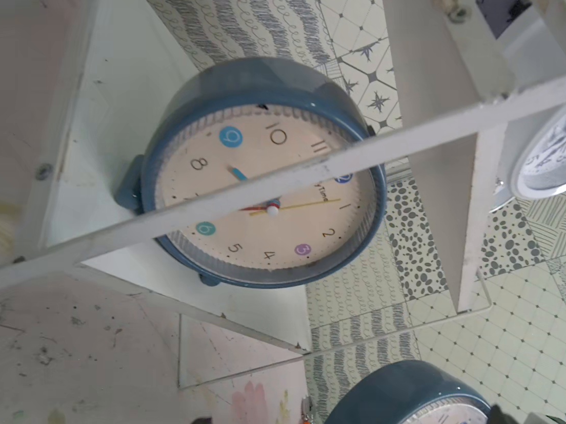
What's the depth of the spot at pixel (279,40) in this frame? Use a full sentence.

The camera is separated from the spot at pixel (279,40) by 0.626 m.

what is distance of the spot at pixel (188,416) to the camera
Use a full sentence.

The camera is separated from the spot at pixel (188,416) by 0.414 m.

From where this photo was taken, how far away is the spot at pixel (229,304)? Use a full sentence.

Looking through the camera, the spot at pixel (229,304) is about 0.247 m away.

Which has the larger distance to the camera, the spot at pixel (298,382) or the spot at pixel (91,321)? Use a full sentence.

Between the spot at pixel (298,382) and the spot at pixel (91,321), the more distant from the lens is the spot at pixel (298,382).

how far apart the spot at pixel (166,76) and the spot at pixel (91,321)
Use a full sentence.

Going straight from the spot at pixel (166,76) to the spot at pixel (91,321) covers 0.221 m.

